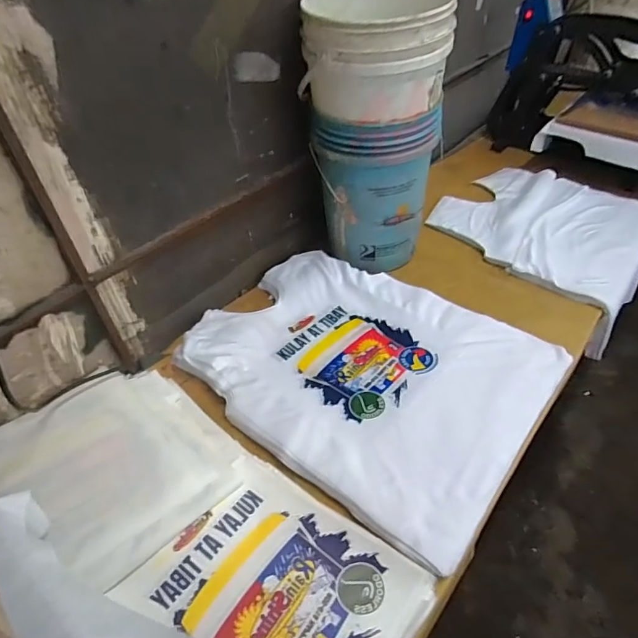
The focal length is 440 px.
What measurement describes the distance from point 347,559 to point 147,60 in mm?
899

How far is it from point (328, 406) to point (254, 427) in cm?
15.3

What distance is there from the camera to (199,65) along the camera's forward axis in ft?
2.919

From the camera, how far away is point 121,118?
816 millimetres

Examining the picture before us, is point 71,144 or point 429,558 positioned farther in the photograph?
point 71,144

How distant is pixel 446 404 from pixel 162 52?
82.3 centimetres

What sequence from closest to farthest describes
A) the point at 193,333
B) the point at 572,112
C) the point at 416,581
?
the point at 416,581 → the point at 193,333 → the point at 572,112

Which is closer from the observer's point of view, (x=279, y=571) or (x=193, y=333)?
(x=279, y=571)

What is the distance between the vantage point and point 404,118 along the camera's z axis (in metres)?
0.946

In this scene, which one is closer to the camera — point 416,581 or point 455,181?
point 416,581

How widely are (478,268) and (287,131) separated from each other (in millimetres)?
624

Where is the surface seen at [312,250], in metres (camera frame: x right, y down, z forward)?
(-0.017, -0.188, 1.299)

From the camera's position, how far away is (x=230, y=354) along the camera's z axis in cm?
97.7

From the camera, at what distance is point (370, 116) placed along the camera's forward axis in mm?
944

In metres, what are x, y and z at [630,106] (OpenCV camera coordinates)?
(1.078, -0.719, 1.606)

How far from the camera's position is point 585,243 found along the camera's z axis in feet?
4.164

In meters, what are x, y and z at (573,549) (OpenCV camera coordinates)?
(0.839, 0.764, 1.365)

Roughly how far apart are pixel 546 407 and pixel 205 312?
79.4 centimetres

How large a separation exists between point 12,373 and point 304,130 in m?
0.829

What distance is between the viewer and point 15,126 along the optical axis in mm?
687

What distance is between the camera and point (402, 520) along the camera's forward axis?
2.280 feet

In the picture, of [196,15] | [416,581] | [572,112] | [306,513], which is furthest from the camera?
[572,112]

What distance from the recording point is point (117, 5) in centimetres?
74.7
